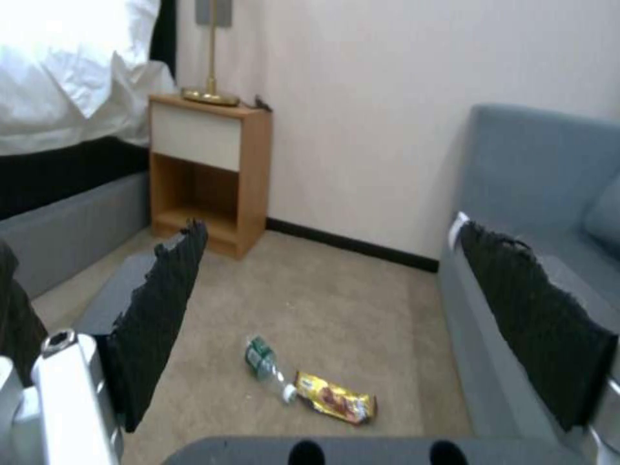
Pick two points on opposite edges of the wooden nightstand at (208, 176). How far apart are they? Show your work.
True span ~ 48.1 cm
Edges: (150, 174), (268, 180)
Span in pixels = sqrt((268 - 150)**2 + (180 - 174)**2) = 118 px
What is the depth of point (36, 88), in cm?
80.6
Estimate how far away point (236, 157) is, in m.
1.16
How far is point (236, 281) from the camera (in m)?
1.14
